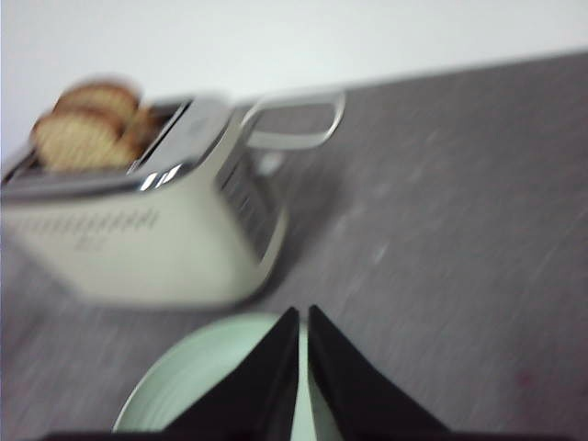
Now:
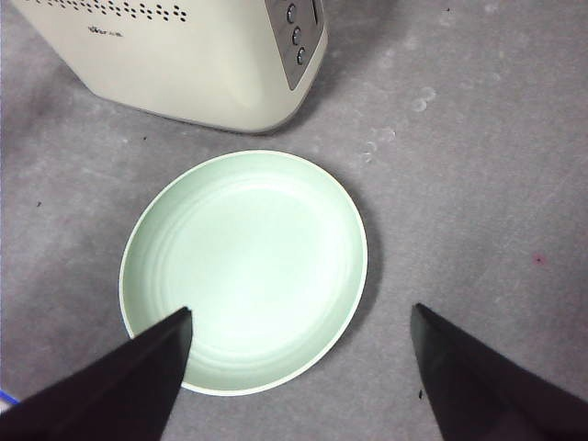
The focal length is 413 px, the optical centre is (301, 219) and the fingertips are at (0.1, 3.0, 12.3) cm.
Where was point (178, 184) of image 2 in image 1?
[162, 366]
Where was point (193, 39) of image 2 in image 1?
[165, 239]
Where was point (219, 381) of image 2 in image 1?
out of view
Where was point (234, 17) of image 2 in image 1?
[197, 215]
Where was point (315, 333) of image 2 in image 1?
out of view
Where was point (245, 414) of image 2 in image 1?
out of view
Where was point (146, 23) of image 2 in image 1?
[124, 233]
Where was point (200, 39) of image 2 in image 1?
[171, 238]
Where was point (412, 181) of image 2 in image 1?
[386, 323]
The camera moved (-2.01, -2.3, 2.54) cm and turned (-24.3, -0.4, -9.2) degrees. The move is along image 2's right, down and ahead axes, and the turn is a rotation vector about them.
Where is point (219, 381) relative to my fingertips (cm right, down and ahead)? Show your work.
Match in image 1: out of view, so can't triangulate
Estimated depth ≈ 29.6 cm
Right of the camera = (x - centre x) * depth / focal length = (219 - 301) * 29.6 / 413 = -5.9 cm
Down from the camera = (y - centre y) * depth / focal length = (381 - 219) * 29.6 / 413 = 11.6 cm
From the fingertips = (right, down, depth) - fingertips = (-5.9, 11.6, 29.6) - (0.1, 3.0, 12.3) = (-6.0, 8.6, 17.3) cm
Between the fingers? no
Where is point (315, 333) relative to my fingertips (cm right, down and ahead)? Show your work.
Match in image 1: out of view, so can't triangulate
Estimated depth ≈ 30.7 cm
Right of the camera = (x - centre x) * depth / focal length = (315 - 301) * 30.7 / 413 = 1.0 cm
Down from the camera = (y - centre y) * depth / focal length = (333 - 219) * 30.7 / 413 = 8.5 cm
From the fingertips = (right, down, depth) - fingertips = (1.0, 8.5, 30.7) - (0.1, 3.0, 12.3) = (0.9, 5.5, 18.4) cm
Between the fingers? no
